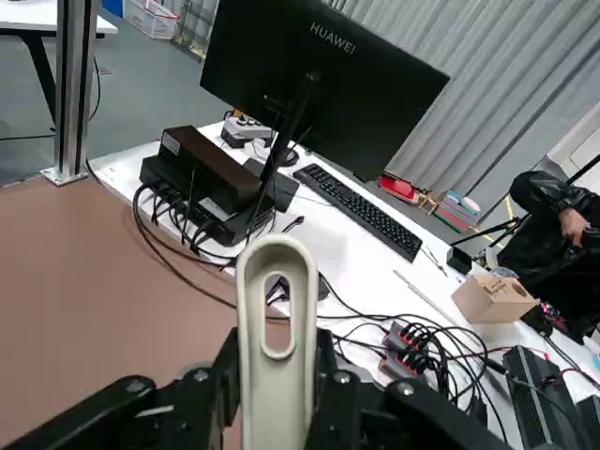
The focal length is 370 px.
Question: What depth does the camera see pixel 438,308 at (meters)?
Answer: 0.931 meters

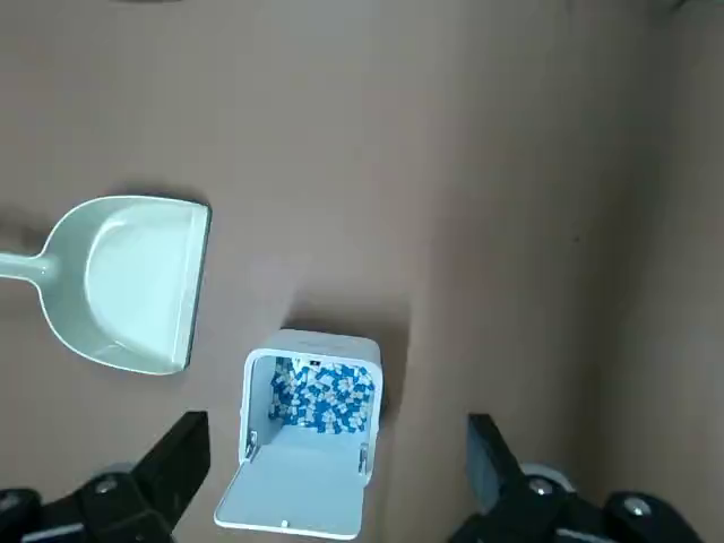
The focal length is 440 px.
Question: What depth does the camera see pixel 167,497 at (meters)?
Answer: 0.112 meters

